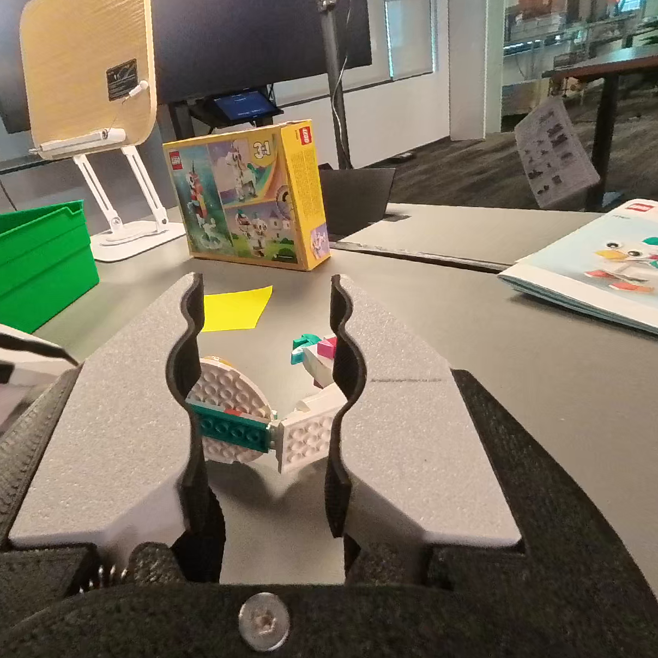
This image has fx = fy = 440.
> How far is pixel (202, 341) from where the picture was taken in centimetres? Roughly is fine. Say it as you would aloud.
thirty-five centimetres
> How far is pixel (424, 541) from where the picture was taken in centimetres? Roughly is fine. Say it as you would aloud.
seven centimetres
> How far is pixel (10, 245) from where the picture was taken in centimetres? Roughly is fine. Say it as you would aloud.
thirty-eight centimetres
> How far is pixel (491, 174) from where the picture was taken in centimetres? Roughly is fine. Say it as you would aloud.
three hundred fifty-nine centimetres
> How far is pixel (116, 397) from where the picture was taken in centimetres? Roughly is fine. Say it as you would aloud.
eight centimetres
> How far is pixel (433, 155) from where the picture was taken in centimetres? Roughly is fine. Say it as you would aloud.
four hundred sixty-eight centimetres
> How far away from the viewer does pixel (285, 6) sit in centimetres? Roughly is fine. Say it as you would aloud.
one hundred seventy-nine centimetres
